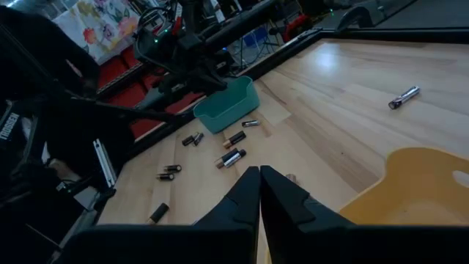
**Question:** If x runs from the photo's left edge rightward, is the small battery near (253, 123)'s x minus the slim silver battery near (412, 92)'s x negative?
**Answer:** yes

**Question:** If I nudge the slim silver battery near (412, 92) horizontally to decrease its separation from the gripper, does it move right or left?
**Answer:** left

